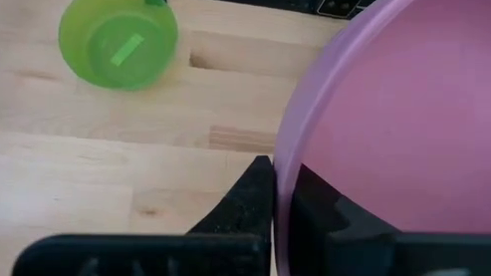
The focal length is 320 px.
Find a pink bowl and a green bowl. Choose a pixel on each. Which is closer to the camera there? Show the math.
Pink bowl: pixel (418, 122), depth ≈ 13.1 cm
Green bowl: pixel (118, 26), depth ≈ 37.6 cm
Depths: 13.1 < 37.6
Answer: pink bowl
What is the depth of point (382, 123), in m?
0.125
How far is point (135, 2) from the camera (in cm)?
36.9
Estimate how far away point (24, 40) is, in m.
0.359
